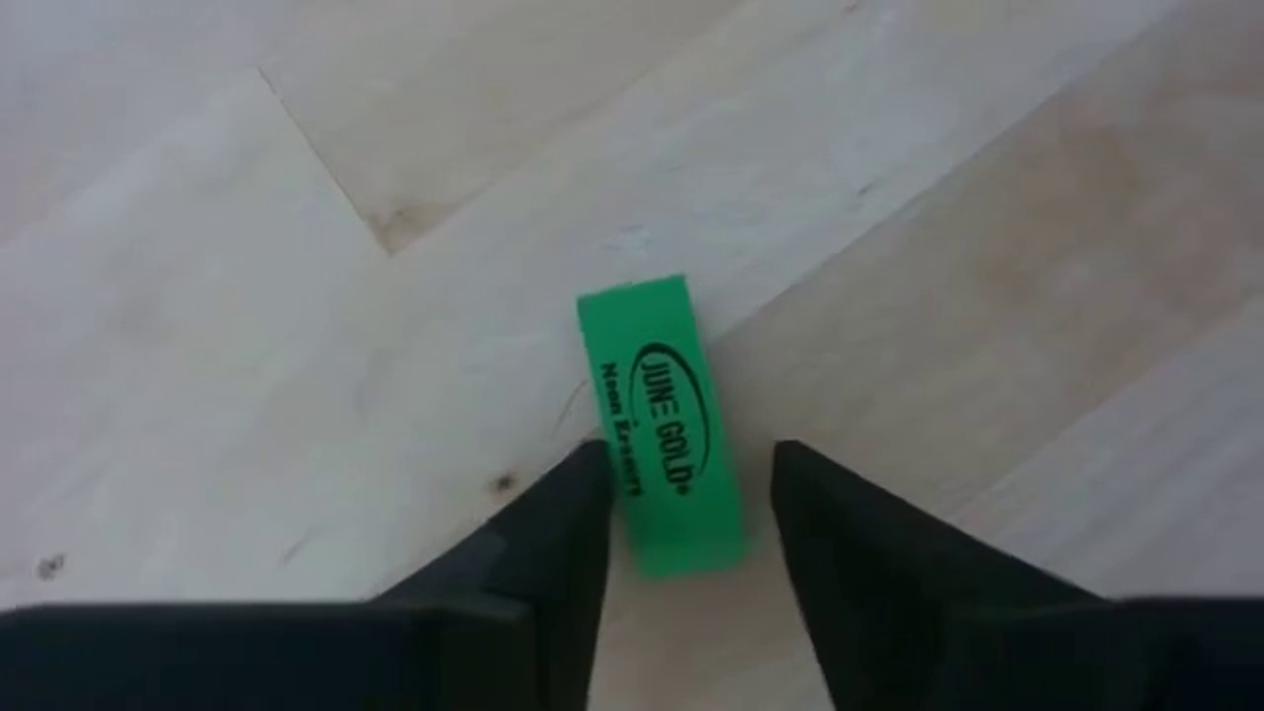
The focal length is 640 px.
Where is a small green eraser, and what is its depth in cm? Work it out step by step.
Position in the image: (662, 423)
Edge pixels: (629, 285), (698, 571)
Size in the image = sqrt((698 - 629)^2 + (571 - 285)^2) = 294 px
True size ≈ 4.7 cm
Depth = focal length * true size / size in the image = 640 * 4.7 / 294 = 10.2 cm
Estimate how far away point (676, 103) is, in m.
0.11
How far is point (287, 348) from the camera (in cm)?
11.1
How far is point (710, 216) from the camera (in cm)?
10.8
